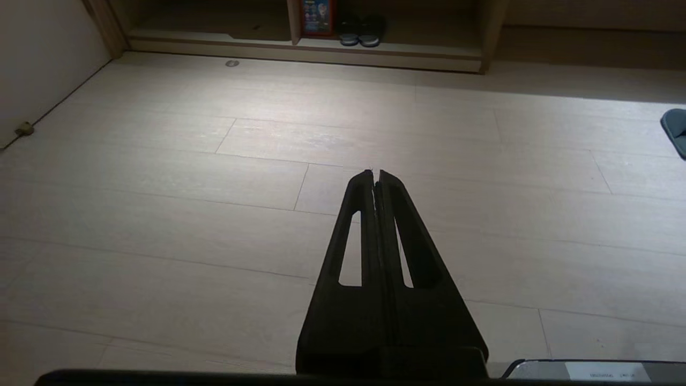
**Question:** Point [423, 37]: how much farther than point [414, 113]? Answer in centimetres. Tell me briefly.
**Answer:** The gap is 26 cm.

**Question:** How far do you reckon point [151, 95] is from point [83, 124]? Answer in centimetres. Tell me briefly.
**Answer:** Roughly 26 cm in a straight line.

**Question:** what is distance of point [151, 95] to the camera
Answer in centimetres. Tell me briefly.
**Answer:** 134 cm.

**Question:** Which is further off, point [422, 61] or point [594, 200]? Tell me briefly.
**Answer:** Point [422, 61] is further.

**Question:** At what distance from the camera does point [83, 124] appear? Answer in centimetres. Tell me briefly.
**Answer:** 123 cm or so.

**Question:** I want to know how far point [144, 184] is from the camera. Answer in centimetres. Tell me briefly.
**Answer:** The camera is 102 cm from point [144, 184].

